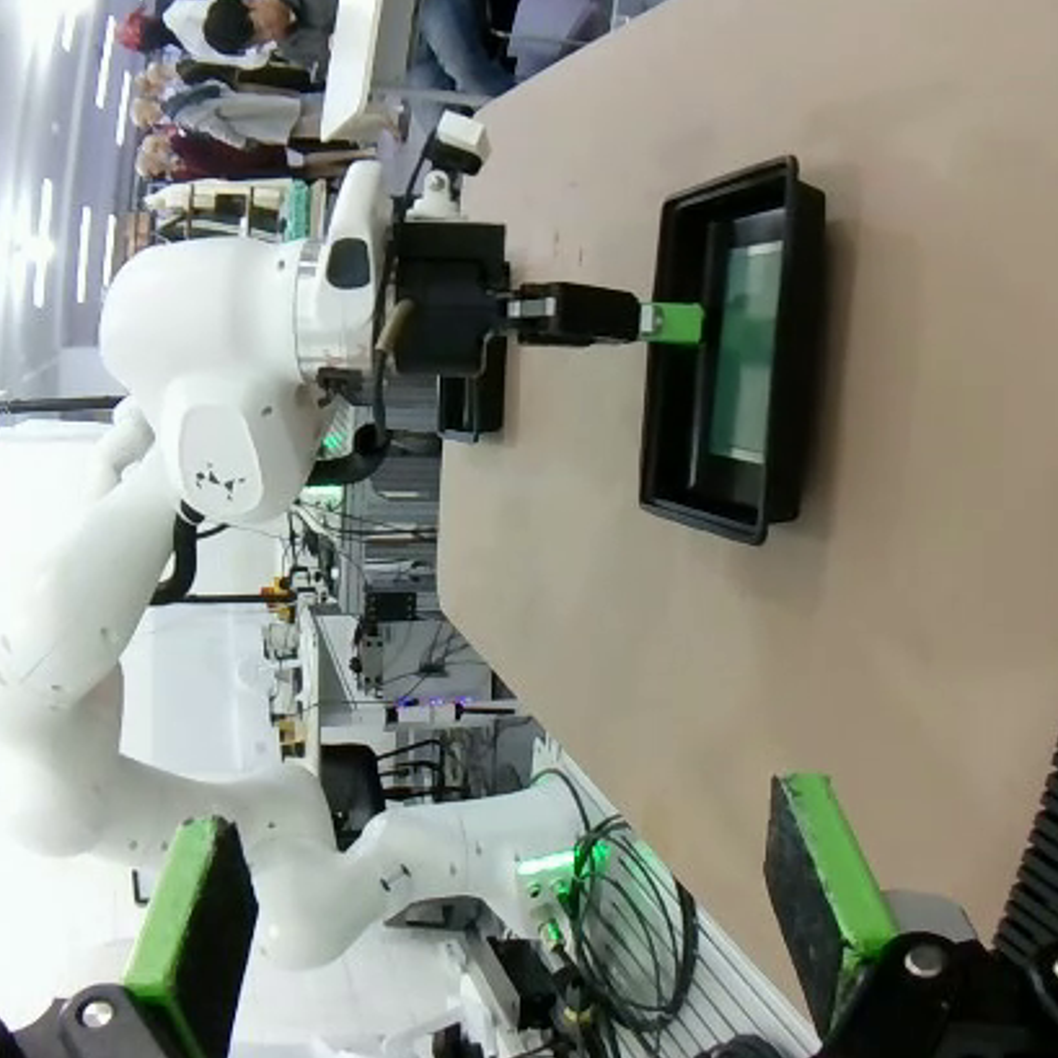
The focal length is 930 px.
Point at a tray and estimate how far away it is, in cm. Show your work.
Pixel: (671, 371)
Edge pixels: (715, 530), (753, 167)
Span in pixels = √((753 − 715)² + (530 − 167)²) = 365 px
Actual span ≈ 19.7 cm
Distance = focal length × actual span ÷ span in pixels = 930 × 19.7 ÷ 365 = 50.2 cm
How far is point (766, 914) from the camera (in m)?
0.506
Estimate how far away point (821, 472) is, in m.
0.460
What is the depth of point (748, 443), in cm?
50.3
